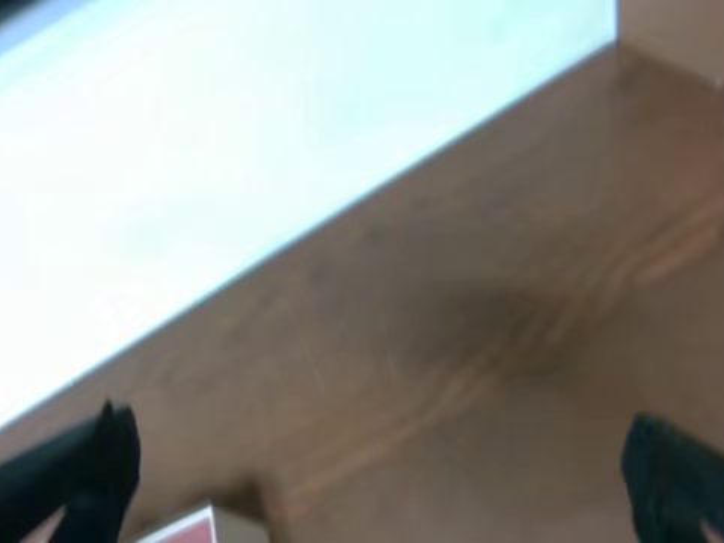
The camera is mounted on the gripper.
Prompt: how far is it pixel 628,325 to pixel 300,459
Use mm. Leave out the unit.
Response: 349

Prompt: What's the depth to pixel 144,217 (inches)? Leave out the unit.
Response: 23.6

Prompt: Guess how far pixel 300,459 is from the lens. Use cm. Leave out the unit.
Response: 50.6

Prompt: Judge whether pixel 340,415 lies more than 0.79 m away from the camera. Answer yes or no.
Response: No

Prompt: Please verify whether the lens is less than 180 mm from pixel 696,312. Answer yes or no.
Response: No

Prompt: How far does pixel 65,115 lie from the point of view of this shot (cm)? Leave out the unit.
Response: 49.9

